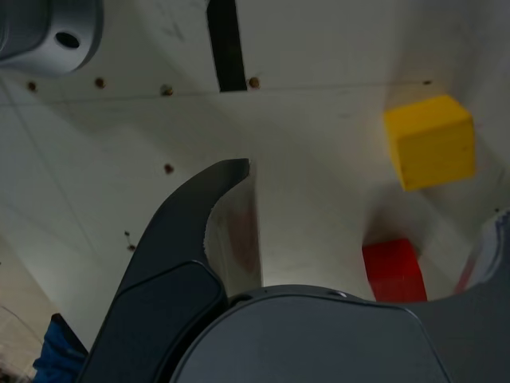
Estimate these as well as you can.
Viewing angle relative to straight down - 36 degrees
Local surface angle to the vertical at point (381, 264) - 12 degrees
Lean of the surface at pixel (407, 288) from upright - 77 degrees
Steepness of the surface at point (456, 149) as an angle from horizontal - 2 degrees
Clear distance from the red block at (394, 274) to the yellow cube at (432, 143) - 8.4 cm
